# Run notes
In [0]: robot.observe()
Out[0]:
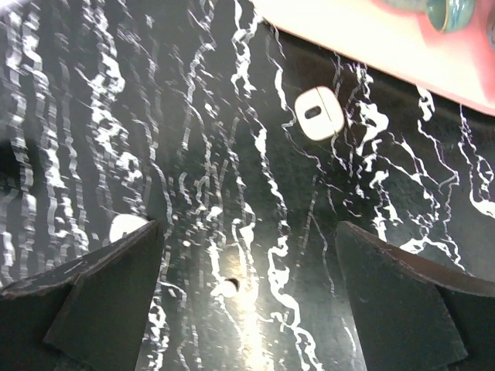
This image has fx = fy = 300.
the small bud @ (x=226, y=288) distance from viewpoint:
35 cm.
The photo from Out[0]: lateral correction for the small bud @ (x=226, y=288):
Left.
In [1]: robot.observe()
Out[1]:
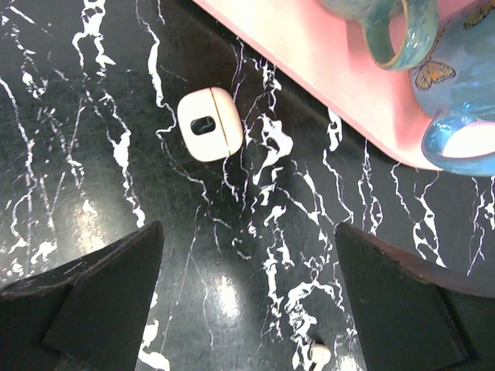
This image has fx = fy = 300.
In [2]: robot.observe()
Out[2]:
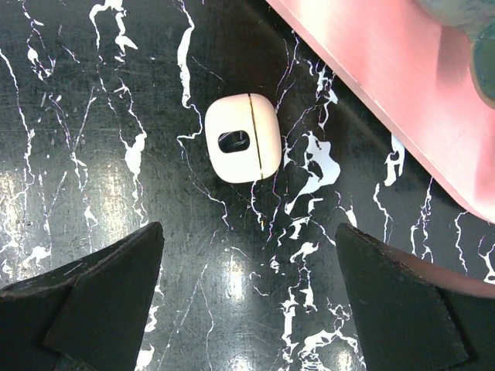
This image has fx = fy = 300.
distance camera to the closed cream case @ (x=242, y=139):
18 cm.
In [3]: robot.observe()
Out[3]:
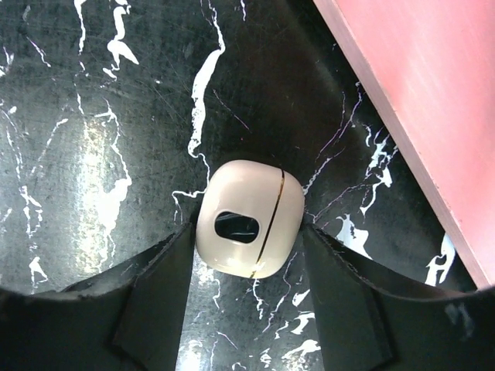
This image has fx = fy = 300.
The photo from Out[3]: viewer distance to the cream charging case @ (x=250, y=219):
13 cm.
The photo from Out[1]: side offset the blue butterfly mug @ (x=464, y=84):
14 cm to the right.
